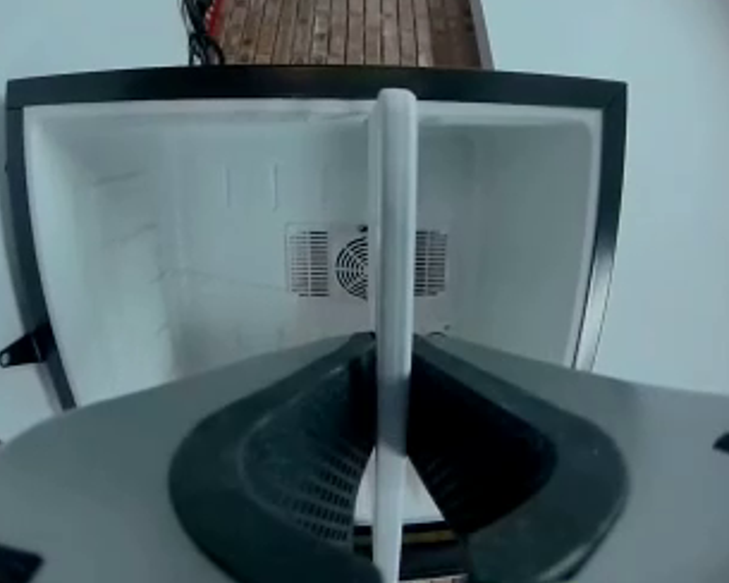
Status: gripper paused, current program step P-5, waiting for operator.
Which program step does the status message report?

The status message reports program step P-5.

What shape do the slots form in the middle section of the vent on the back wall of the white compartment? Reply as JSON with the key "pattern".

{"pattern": "concentric circles"}

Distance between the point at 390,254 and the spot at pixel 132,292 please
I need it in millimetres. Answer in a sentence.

That's roughly 369 mm.

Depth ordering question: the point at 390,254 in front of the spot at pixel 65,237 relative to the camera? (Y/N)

Y.

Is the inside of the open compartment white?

Yes, the inside of the compartment is white.

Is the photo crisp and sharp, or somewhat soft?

The photo is somewhat soft, with fine details looking a little blurred.

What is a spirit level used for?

A spirit level is used to check whether a surface is level or upright.

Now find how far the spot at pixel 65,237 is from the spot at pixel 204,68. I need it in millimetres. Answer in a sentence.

The distance is about 191 mm.

